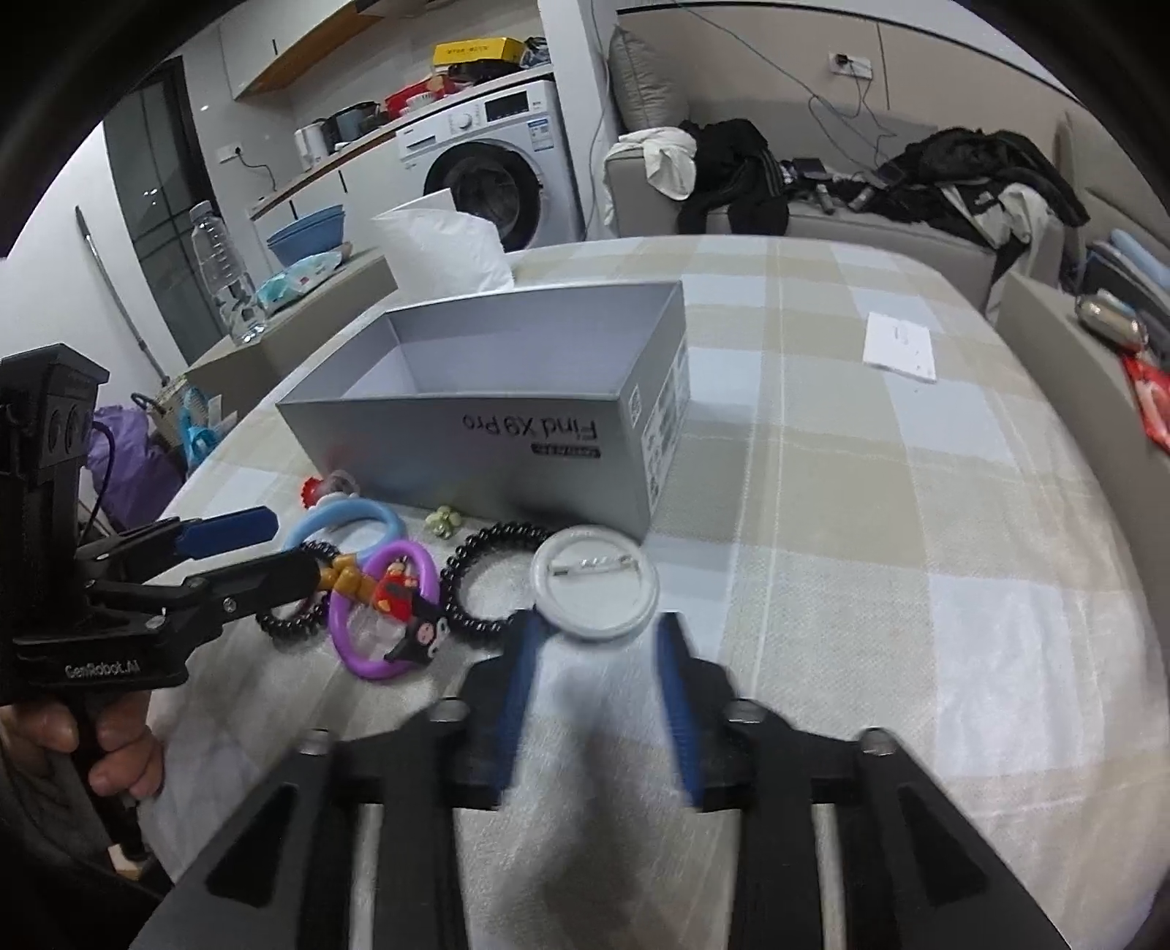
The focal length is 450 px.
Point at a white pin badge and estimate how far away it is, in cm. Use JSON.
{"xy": [594, 584], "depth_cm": 14.9}
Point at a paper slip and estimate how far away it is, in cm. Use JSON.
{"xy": [899, 347], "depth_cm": 23.2}
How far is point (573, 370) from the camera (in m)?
0.229
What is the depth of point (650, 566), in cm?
15.4
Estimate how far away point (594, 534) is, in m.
0.156
